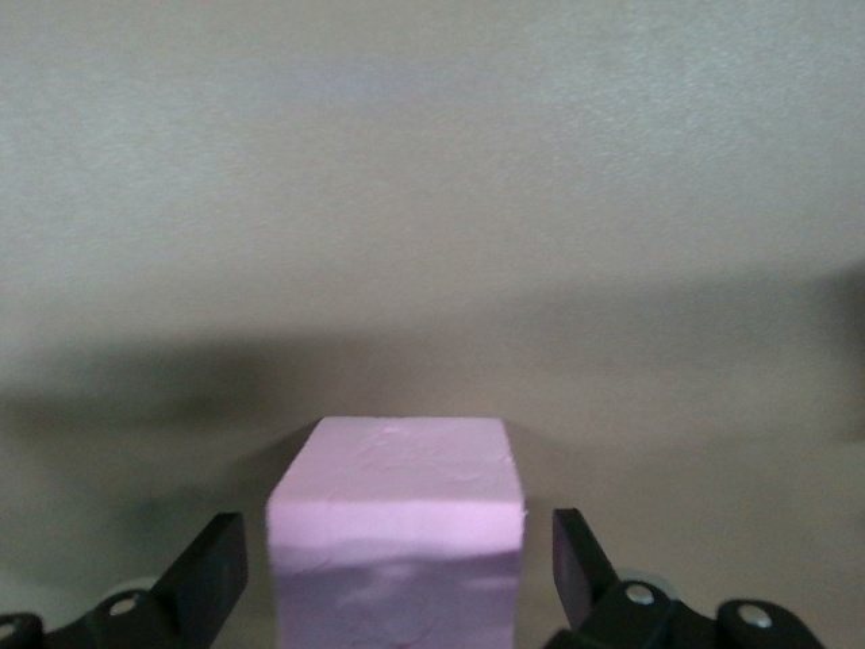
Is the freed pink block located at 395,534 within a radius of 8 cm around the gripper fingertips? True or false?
true
